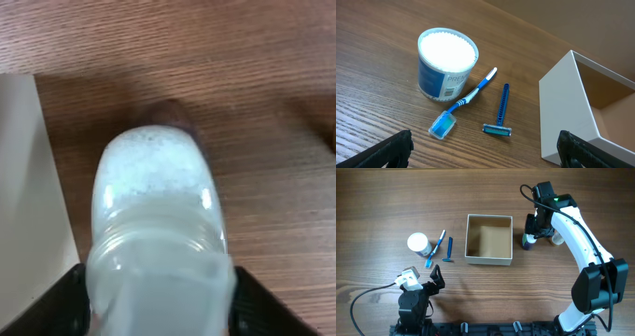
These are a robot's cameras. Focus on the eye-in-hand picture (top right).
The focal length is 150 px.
tool-frame move to the tub at pixel (447, 63) (m; positive means right and down and forward): -0.048, -0.013, +0.111
